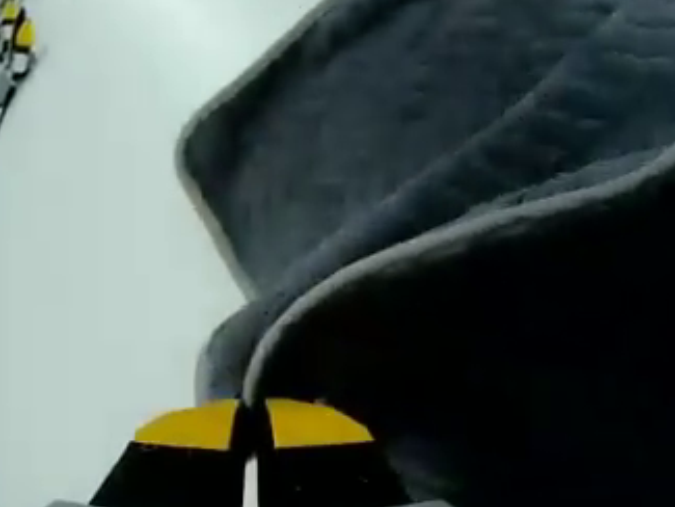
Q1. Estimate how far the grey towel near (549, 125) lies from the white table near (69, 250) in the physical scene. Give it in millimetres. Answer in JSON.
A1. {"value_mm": 392}

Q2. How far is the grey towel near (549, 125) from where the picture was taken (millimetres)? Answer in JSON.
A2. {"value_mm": 166}

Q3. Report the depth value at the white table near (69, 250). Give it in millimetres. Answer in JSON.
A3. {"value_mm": 356}

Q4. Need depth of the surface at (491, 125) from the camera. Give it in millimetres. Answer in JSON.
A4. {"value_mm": 180}

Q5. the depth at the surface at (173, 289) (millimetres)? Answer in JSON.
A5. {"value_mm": 274}

